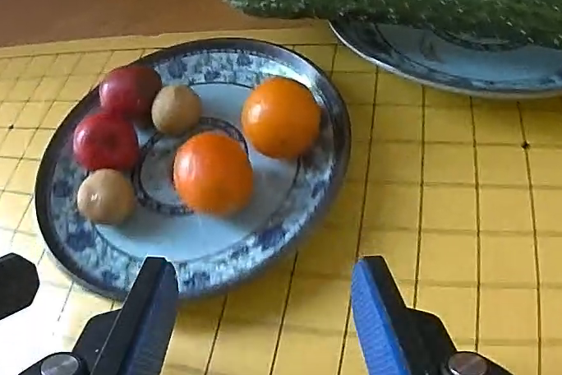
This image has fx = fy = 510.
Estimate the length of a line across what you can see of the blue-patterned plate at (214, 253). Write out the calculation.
Physical span ≈ 14.6 cm
Edge pixels: (57, 260), (328, 79)
Span in the image = √((328 − 57)² + (260 − 79)²) = 326 px
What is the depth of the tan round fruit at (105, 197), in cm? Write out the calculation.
Physical span ≈ 2.3 cm
Edge pixels: (105, 168), (105, 224)
Span in the image = 224 − 168 = 56 px
Distance from the camera = focal length × physical span / span in the image = 510 × 2.3 / 56 = 20.9 cm
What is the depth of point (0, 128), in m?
0.286
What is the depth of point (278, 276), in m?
0.190
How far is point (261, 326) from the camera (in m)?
0.178
